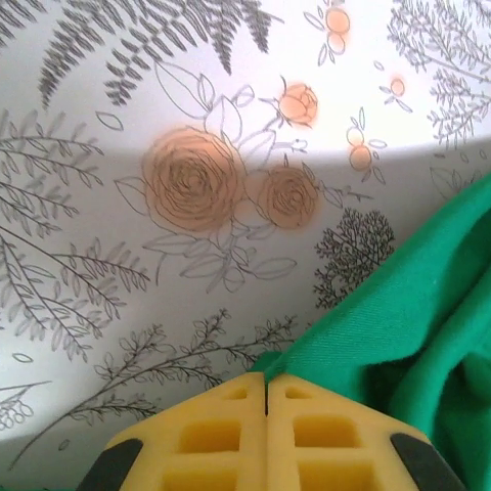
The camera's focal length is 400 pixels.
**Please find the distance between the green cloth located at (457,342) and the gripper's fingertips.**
My estimate: 0.104 m.

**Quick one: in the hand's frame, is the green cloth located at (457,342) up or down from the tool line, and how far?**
The gripper should go 0.034 m down.

